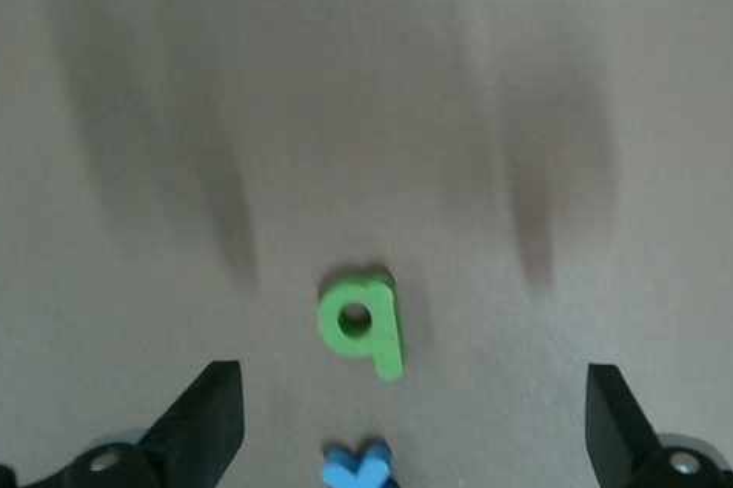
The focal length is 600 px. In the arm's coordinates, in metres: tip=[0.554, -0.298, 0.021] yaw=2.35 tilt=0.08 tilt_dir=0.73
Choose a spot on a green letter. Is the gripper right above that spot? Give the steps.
Green letter: at (364, 327)
Going straight down, the gripper lands at: (419, 352)
Gap right in the image ≈ -0.018 m
Gap up in the image ≈ 0.010 m
Image right, in the arm's axes = (cos(yaw), sin(yaw)) = (cos(2.35), sin(2.35)) = (-0.703, 0.711)
Image up, in the arm's axes = (-sin(yaw), cos(yaw)) = (-0.711, -0.703)
Move = gap right · image right + gap up · image up = -0.018 · (-0.703, 0.711) + 0.010 · (-0.711, -0.703) = (0.006, -0.020) m
New position = tip + move = (0.554, -0.298) + (0.006, -0.020) = (0.560, -0.318) m
Distance to move = √(0.006² + (-0.020)²) = 0.021 m
Lined up (within 0.02 m)? 0.021 ≥ 0.02, so no
